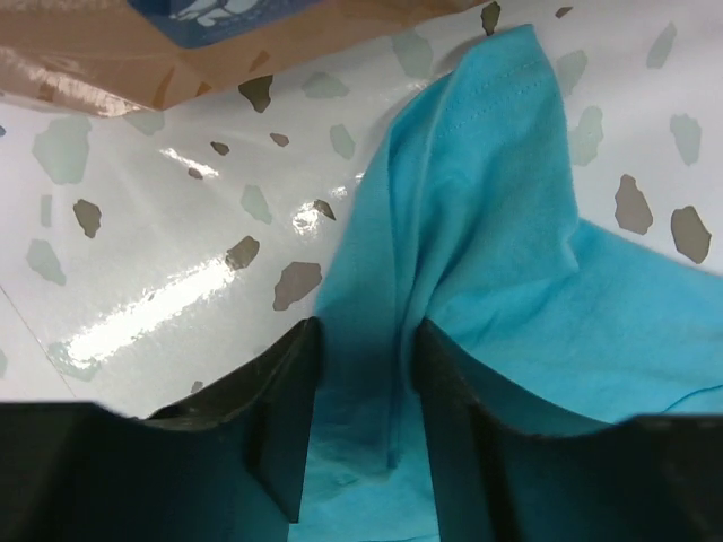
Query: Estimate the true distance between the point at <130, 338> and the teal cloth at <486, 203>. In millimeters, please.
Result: 127 mm
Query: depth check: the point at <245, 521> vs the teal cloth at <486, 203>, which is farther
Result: The teal cloth at <486, 203>, it's more distant.
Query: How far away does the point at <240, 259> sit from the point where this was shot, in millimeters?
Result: 148 mm.
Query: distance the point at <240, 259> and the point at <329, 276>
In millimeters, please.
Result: I get 30 mm.
